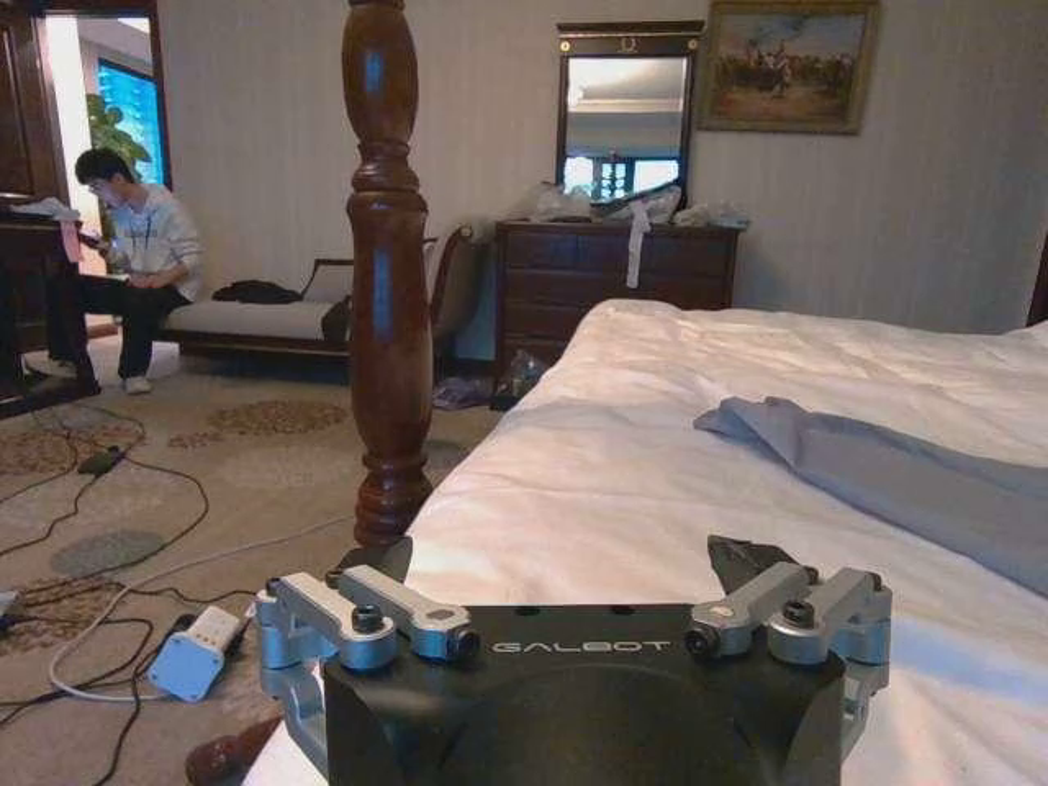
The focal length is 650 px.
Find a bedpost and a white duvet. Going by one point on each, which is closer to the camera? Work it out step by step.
Bedpost: pixel (390, 347), depth ≈ 73.0 cm
White duvet: pixel (591, 500), depth ≈ 39.9 cm
Compare the depths: 39.9 < 73.0
Closer: white duvet
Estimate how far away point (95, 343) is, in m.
4.149
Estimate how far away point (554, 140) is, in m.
3.511
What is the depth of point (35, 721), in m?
1.053
